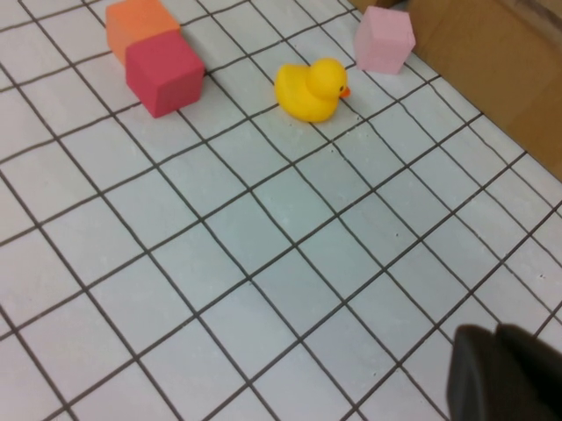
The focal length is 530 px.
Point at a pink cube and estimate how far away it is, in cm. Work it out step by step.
Position in the image: (385, 39)
Endpoints: (354, 36), (414, 46)
Span in pixels = √((414 − 354)² + (46 − 36)²) = 61 px
Physical span ≈ 5.1 cm
Distance = focal length × physical span ÷ span in pixels = 530 × 5.1 ÷ 61 = 44.3 cm
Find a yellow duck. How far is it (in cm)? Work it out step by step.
Position in the image: (309, 90)
Endpoints: (275, 97), (346, 86)
Span in pixels = √((346 − 275)² + (97 − 86)²) = 72 px
Physical span ≈ 5.2 cm
Distance = focal length × physical span ÷ span in pixels = 530 × 5.2 ÷ 72 = 38.3 cm
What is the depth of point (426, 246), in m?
0.37
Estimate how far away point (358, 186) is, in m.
0.38
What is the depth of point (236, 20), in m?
0.43
